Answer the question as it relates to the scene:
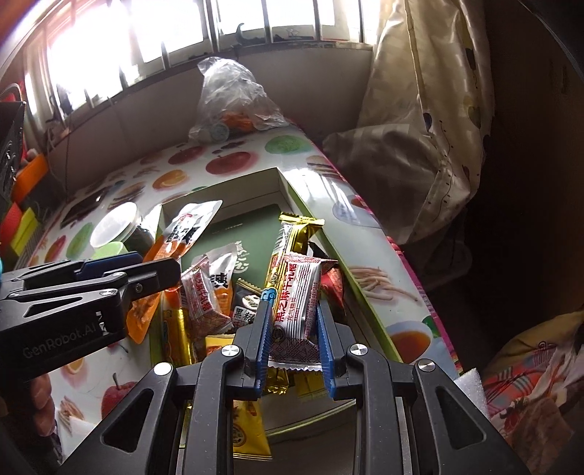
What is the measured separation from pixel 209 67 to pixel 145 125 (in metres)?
0.274

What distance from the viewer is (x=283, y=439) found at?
0.338ft

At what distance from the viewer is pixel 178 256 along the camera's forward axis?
0.146 metres

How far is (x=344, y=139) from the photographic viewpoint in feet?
1.820

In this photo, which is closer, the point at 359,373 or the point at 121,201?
the point at 359,373

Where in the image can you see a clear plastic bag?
(234,99)

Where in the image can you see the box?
(365,292)

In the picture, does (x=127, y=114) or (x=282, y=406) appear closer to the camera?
(x=282, y=406)

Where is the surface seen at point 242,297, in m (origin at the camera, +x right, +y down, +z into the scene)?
(-0.036, 0.036, 0.158)

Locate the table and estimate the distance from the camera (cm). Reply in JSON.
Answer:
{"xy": [226, 161], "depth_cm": 37.1}

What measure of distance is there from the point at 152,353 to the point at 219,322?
55mm

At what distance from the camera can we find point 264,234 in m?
0.228

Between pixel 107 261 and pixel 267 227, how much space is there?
0.158m

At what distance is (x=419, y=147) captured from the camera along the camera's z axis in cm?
43.1

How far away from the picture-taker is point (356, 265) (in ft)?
0.626

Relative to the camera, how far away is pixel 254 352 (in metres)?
0.077

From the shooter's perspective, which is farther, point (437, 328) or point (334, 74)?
point (334, 74)

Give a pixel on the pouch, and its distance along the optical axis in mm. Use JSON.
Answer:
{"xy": [183, 234], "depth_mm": 157}

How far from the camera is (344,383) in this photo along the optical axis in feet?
0.215

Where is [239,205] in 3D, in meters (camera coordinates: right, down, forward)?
(-0.061, -0.052, 0.260)

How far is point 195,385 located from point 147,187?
1.365 ft
